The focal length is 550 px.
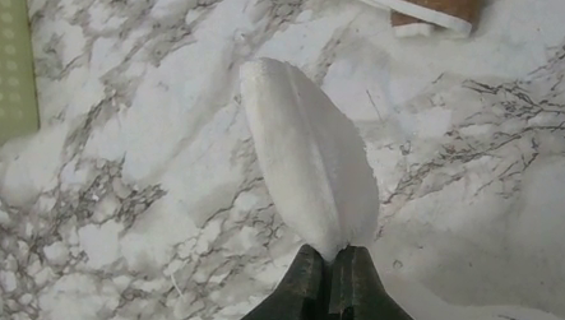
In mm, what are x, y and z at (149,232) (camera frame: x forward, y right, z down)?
(470, -106, 60)

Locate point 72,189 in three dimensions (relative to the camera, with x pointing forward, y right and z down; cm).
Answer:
(53.2, -18.8, 2.8)

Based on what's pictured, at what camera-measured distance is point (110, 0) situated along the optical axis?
1.617ft

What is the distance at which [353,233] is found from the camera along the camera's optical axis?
5.57 inches

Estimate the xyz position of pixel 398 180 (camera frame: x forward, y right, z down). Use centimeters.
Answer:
(33.1, 7.1, 1.2)

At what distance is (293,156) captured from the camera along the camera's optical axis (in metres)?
0.140

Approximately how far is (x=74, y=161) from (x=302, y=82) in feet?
1.404

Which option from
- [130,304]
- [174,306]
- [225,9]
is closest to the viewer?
[225,9]

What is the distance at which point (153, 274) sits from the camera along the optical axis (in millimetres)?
468

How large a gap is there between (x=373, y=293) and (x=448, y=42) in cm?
24.1

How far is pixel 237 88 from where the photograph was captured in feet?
1.337

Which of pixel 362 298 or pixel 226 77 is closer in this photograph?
pixel 362 298

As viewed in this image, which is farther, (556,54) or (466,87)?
(466,87)

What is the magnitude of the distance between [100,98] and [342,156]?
400 mm

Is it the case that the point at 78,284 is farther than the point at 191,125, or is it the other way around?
the point at 78,284

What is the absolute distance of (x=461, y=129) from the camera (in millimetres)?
306

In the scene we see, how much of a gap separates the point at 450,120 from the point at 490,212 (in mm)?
57

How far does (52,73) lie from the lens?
1.787 feet

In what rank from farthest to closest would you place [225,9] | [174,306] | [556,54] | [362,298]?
[174,306] > [225,9] > [556,54] > [362,298]

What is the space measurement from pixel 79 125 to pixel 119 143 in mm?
56

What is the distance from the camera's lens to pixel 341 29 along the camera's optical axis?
13.94 inches

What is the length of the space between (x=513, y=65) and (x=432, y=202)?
0.089 m

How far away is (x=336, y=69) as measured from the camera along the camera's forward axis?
357 millimetres
